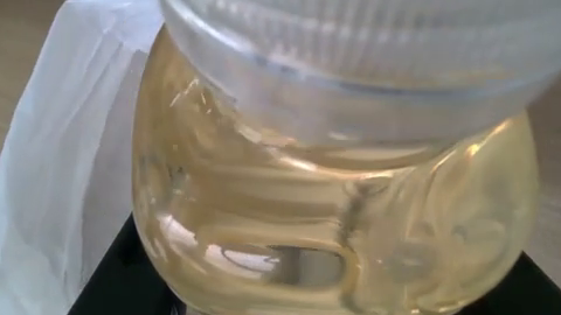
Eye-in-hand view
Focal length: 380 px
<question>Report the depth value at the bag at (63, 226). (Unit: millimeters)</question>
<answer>382</answer>
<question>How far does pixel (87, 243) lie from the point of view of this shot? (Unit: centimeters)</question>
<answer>38.0</answer>
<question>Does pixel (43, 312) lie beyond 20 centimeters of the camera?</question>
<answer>Yes.</answer>
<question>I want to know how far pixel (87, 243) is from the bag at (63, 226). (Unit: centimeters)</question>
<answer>3.1</answer>
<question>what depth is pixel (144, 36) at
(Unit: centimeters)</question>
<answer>36.2</answer>
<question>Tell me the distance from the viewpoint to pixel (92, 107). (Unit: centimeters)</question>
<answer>38.9</answer>
